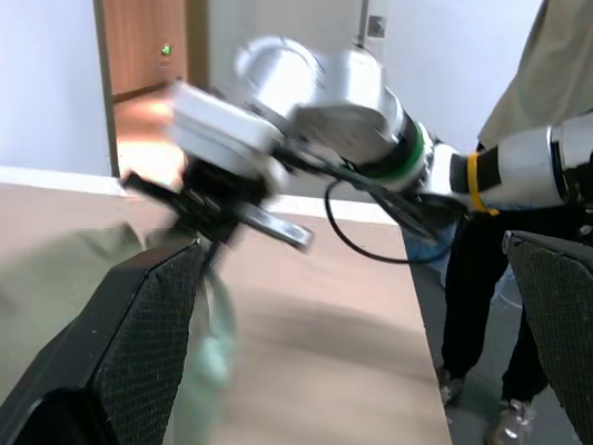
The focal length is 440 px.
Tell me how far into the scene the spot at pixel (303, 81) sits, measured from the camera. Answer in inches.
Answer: Its depth is about 11.4 in.
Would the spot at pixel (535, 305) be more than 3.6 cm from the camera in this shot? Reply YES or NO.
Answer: YES
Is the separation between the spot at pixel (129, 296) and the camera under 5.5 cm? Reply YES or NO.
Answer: NO
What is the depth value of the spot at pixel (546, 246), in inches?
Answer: It's roughly 3.4 in from the lens.
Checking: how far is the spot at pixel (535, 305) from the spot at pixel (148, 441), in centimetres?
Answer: The distance is about 8.0 cm.
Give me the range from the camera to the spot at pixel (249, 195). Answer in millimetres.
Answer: Around 282 mm.
